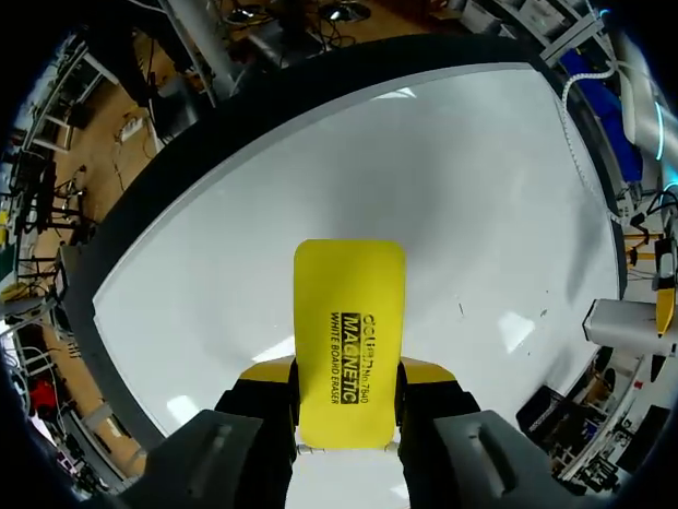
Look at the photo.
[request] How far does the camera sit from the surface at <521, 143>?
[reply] About 198 mm.
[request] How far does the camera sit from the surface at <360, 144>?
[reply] About 195 mm.
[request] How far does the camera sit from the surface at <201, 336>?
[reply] About 193 mm.
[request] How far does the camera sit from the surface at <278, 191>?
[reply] About 194 mm.
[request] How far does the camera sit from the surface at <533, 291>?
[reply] About 200 mm.
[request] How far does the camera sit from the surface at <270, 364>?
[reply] About 85 mm.
